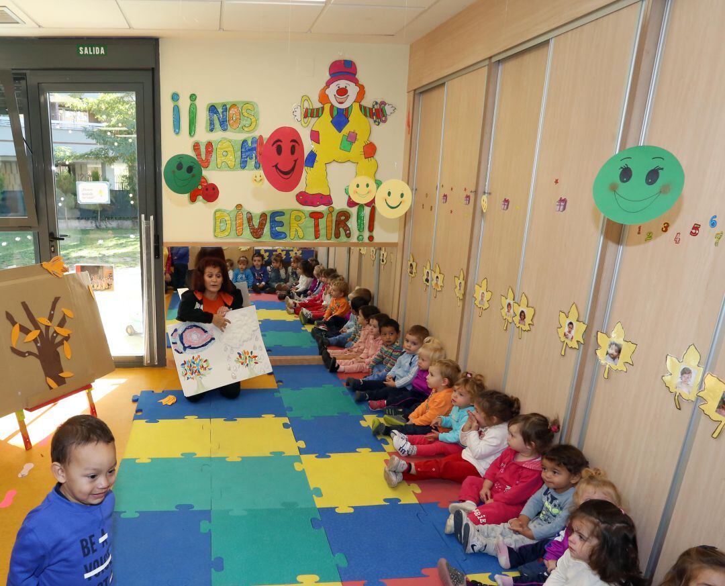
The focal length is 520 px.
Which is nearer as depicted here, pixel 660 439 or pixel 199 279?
pixel 660 439

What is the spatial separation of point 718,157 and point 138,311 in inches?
200

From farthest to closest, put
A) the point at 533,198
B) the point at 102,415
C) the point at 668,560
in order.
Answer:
the point at 102,415 > the point at 533,198 > the point at 668,560

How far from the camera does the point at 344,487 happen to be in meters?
3.39

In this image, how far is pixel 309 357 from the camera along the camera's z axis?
5.66 meters

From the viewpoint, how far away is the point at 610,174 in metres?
2.28

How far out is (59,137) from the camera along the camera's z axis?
4.99 meters

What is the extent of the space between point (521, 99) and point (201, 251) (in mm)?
3485

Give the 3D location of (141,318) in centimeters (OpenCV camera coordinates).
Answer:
(-227, 26, 541)

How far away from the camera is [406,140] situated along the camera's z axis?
17.6ft

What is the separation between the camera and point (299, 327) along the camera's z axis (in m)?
6.83

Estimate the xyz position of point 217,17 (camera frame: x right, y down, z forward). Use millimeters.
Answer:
(-1148, -2189, 4164)

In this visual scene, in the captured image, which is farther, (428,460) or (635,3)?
(428,460)

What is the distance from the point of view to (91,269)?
5258 mm

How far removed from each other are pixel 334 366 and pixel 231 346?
1.12 metres

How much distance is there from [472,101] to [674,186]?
2.34m

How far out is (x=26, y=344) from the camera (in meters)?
3.51

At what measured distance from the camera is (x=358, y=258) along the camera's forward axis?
23.1ft

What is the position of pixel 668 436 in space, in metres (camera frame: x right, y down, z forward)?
(1.37, 0.64, 2.34)

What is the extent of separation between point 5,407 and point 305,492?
199cm

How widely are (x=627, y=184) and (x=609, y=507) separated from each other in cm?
139

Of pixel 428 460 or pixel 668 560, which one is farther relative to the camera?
pixel 428 460

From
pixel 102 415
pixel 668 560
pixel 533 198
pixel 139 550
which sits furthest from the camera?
pixel 102 415
